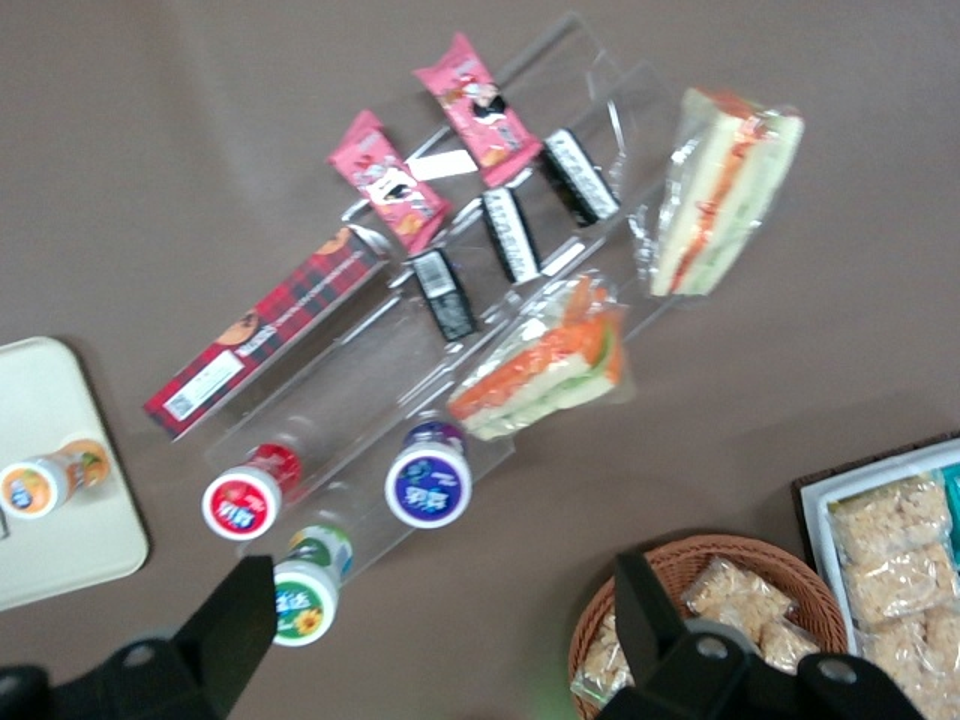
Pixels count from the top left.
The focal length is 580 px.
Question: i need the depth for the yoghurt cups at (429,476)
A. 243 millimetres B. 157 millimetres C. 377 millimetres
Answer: C.

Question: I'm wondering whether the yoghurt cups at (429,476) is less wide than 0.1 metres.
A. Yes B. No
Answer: A.

